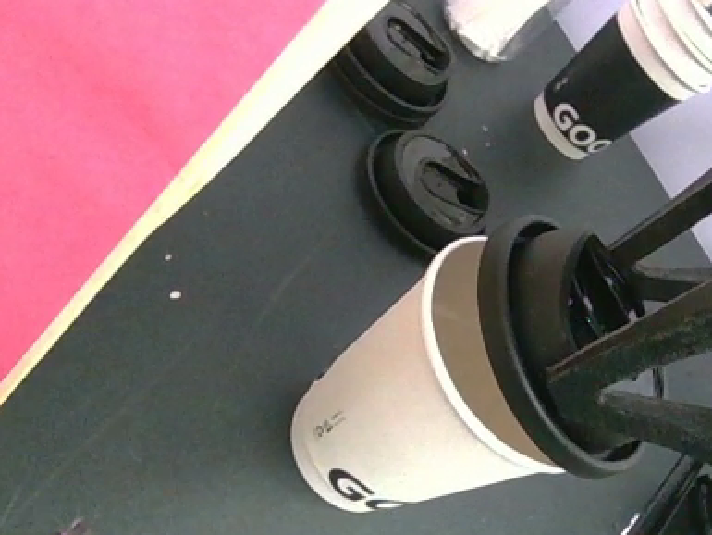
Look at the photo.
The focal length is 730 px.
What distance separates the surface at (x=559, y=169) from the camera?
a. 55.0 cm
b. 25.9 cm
a
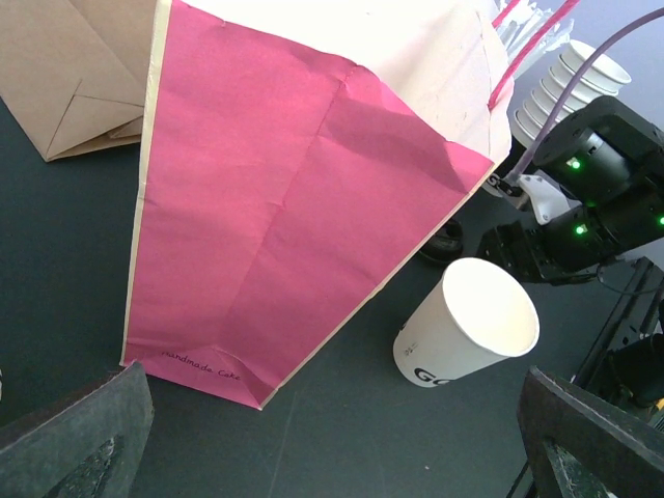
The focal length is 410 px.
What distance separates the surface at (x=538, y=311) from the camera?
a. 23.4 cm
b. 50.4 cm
b
